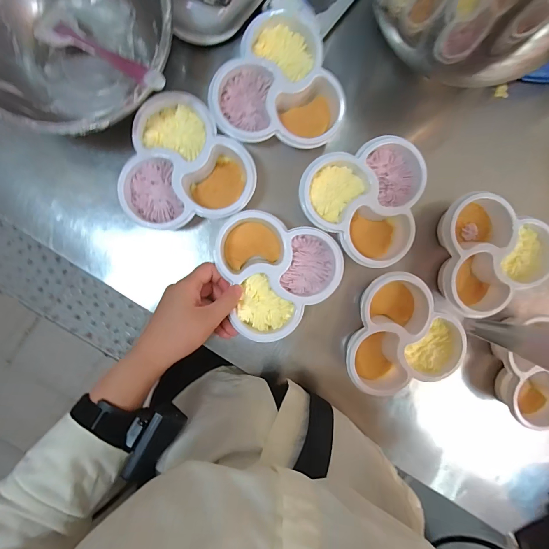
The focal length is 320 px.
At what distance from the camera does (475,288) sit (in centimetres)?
40.5

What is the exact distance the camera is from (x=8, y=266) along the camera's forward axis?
1098mm

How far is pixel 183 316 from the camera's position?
317mm

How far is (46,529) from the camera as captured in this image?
25.0 centimetres

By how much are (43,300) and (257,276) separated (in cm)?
105.1

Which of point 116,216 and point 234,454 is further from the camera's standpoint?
point 116,216

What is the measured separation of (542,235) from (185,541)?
46.2cm

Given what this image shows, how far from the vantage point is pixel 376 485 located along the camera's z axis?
0.32 meters

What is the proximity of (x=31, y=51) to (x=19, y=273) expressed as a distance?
967 mm

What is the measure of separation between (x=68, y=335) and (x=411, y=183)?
1198 mm

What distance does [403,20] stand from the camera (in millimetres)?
318

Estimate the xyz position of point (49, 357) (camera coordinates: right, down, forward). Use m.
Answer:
(-0.787, 0.291, 1.120)

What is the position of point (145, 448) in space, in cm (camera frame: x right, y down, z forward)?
(-12.3, 16.6, 30.5)

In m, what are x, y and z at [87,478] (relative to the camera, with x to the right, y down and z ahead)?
(-0.160, 0.174, 0.273)

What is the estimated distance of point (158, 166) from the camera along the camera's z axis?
13.83 inches

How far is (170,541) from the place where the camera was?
16.8 cm

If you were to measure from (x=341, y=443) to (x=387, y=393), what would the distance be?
8.0cm

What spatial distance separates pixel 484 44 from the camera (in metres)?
0.30

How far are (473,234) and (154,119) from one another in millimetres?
398

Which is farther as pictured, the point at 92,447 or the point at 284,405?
the point at 284,405

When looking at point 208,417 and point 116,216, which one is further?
point 116,216
